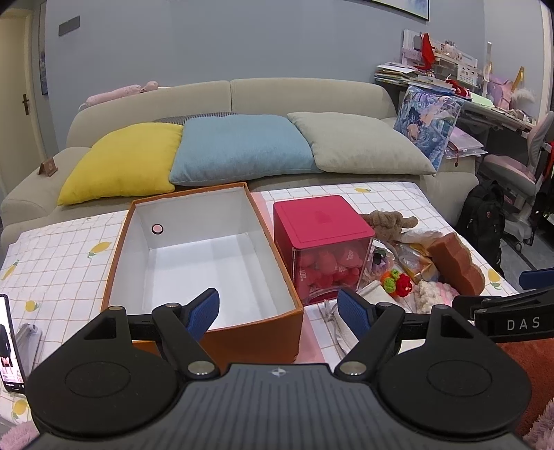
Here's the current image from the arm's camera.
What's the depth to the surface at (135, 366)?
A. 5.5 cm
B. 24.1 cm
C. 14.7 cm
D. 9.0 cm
A
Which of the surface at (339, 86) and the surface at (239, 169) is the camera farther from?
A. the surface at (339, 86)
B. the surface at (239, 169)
A
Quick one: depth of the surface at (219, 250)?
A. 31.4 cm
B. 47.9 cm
B
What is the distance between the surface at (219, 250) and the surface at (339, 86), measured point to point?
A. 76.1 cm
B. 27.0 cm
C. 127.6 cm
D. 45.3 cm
C
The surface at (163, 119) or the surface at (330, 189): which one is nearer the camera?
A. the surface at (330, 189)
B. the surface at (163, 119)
A
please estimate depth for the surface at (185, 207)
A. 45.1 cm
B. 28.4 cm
A
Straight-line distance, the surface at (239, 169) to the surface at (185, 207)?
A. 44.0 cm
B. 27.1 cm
B
